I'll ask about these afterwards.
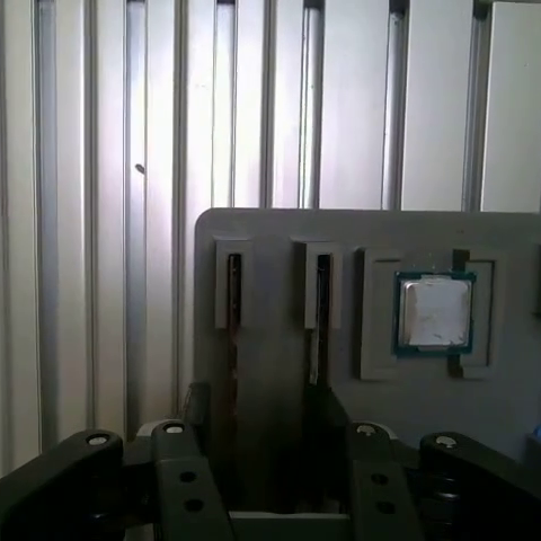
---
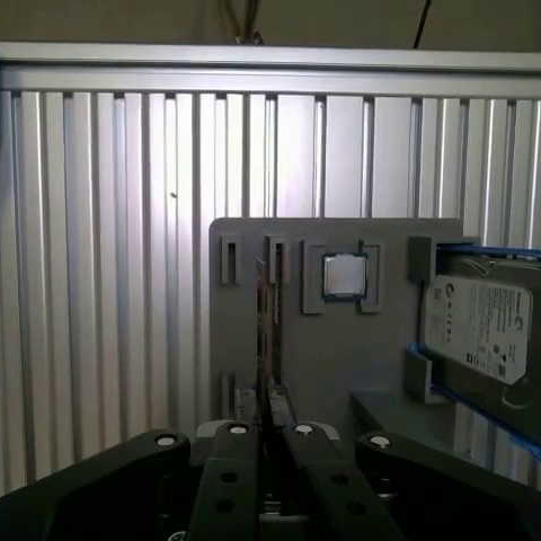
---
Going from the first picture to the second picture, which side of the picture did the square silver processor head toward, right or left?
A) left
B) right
A
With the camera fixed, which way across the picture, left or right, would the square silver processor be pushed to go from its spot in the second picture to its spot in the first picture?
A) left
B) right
B
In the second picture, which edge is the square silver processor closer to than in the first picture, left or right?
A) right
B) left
B
